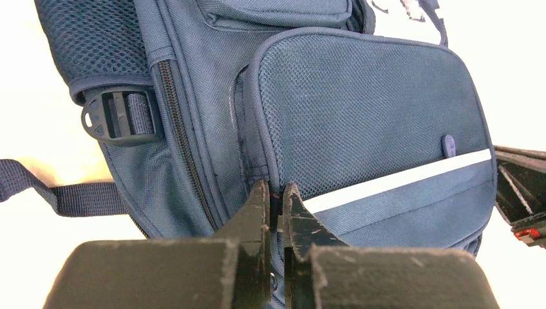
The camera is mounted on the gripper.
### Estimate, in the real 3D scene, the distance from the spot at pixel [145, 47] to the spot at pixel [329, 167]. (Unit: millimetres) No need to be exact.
115 mm

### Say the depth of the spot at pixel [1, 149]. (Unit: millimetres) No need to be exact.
182 mm

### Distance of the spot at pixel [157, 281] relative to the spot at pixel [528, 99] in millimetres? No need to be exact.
759 mm

